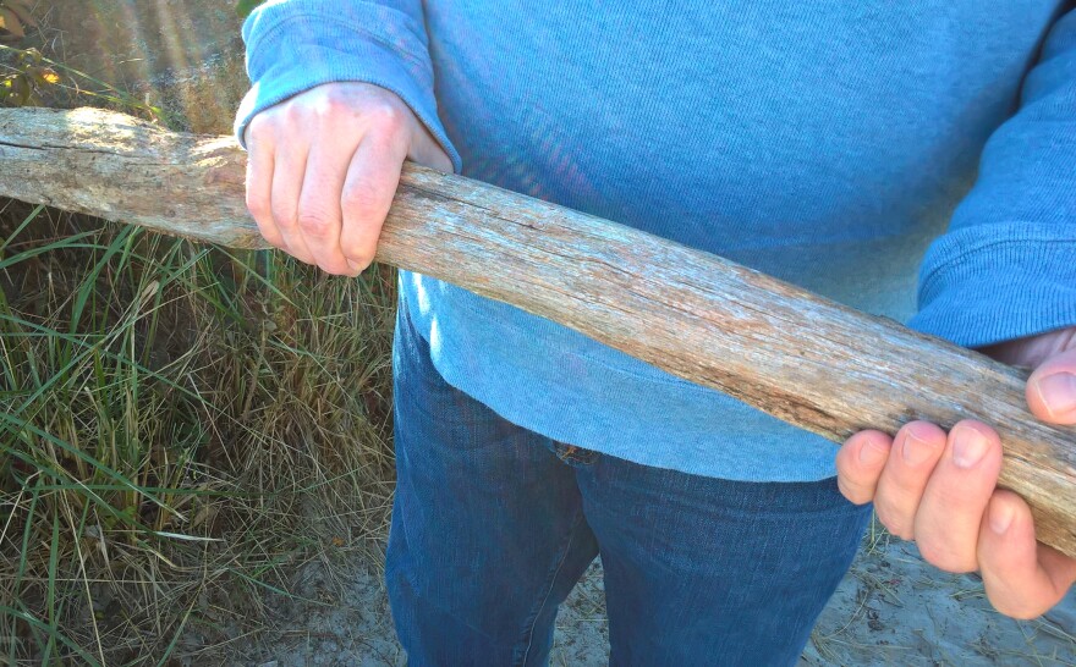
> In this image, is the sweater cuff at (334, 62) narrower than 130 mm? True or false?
True
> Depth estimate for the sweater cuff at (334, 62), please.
688 mm
